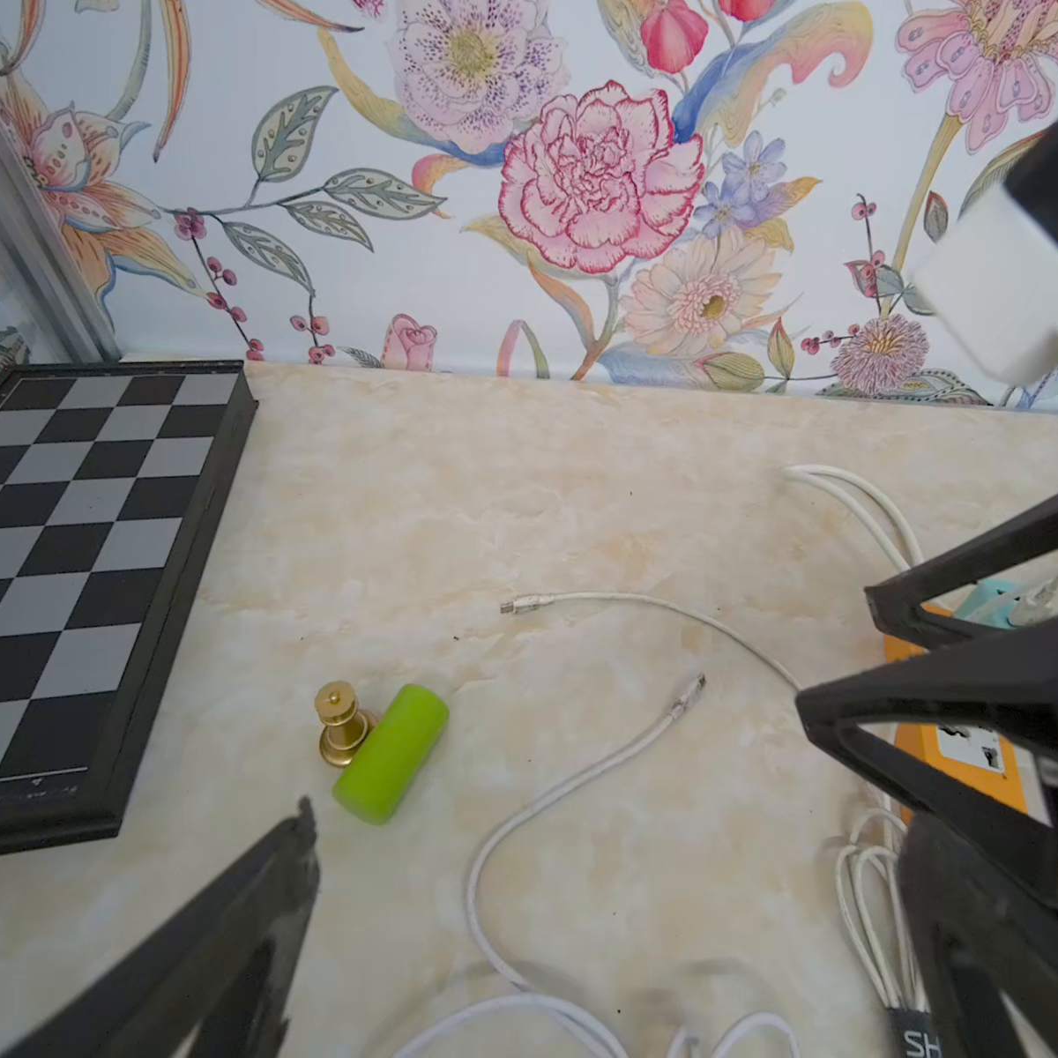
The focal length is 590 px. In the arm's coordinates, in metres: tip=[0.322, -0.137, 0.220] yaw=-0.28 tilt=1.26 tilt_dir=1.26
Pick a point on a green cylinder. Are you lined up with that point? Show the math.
Green cylinder: pixel (375, 780)
Going straight down, the gripper lands at: (554, 1035)
Error right in the image ≈ -0.091 m
Error up in the image ≈ 0.084 m
Image right, in the arm's axes = (cos(yaw), sin(yaw)) = (cos(-0.28), sin(-0.28)) = (0.961, -0.276)
Image up, in the arm's axes = (-sin(yaw), cos(yaw)) = (0.276, 0.961)
Move = error right × image right + error up × image up = -0.091 × (0.961, -0.276) + 0.084 × (0.276, 0.961) = (-0.064, 0.106) m
Target = tip + move = (0.322, -0.137) + (-0.064, 0.106) = (0.258, -0.031) m
Distance to move = √((-0.064)² + 0.106²) = 0.124 m
Lined up (within 0.02 m)? 0.124 ≥ 0.02, so no
